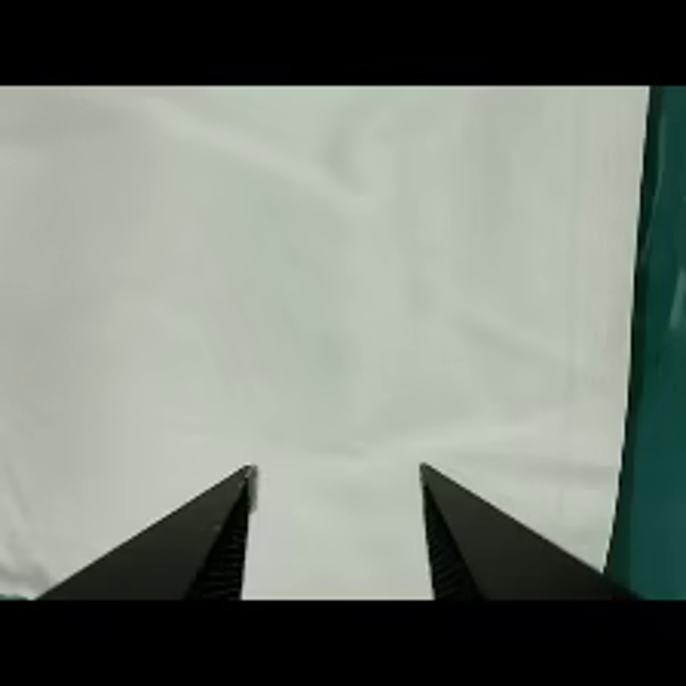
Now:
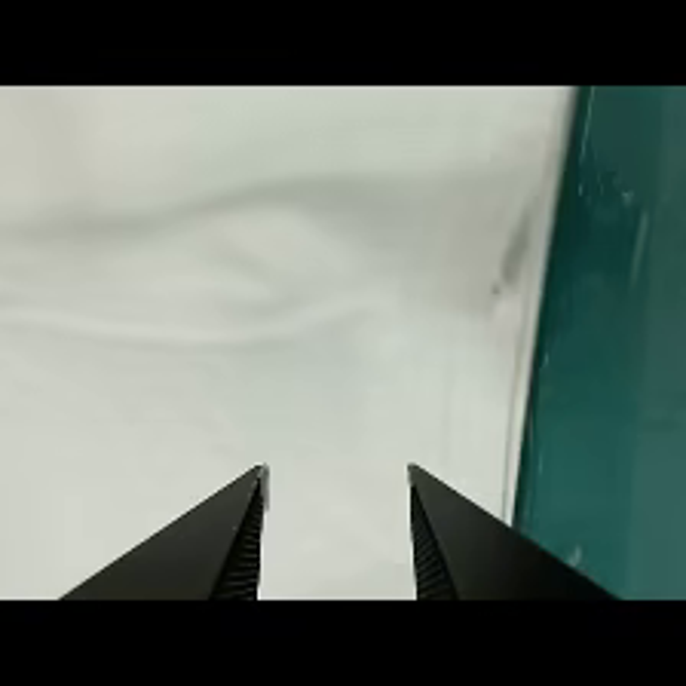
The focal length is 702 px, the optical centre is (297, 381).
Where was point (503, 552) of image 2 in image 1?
on the gripper
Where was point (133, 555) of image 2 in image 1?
on the gripper
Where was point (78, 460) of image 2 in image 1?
hidden
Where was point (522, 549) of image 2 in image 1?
on the gripper
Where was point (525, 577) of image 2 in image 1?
on the gripper
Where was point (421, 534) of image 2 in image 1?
on the gripper
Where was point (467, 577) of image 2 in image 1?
on the gripper
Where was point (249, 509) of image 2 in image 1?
on the gripper
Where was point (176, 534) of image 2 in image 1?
on the gripper
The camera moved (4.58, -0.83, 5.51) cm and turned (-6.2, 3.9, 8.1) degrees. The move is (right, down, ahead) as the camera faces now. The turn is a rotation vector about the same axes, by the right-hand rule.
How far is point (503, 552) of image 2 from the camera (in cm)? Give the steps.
Match in image 1: it moves with the camera, so can't triangulate
Estimated depth ~ 12.2 cm
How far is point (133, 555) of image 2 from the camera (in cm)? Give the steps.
Match in image 1: it moves with the camera, so can't triangulate
Estimated depth ~ 11.7 cm
